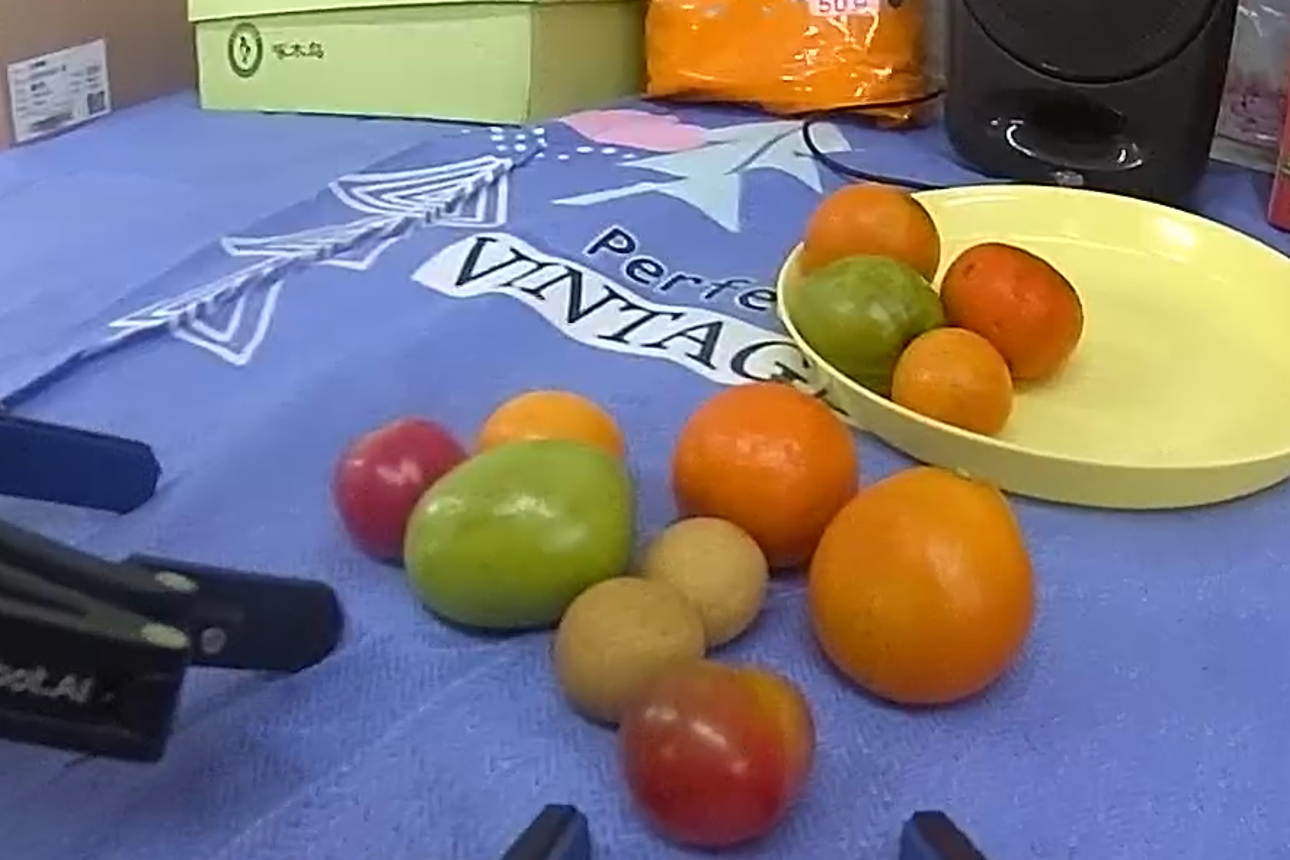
Find the true width of the small red-green tomato near <719, 751>. Answer in cm. Digits only.
3.0
What's the depth to the small red-green tomato near <719, 751> (cm)? Digits only.
16.0
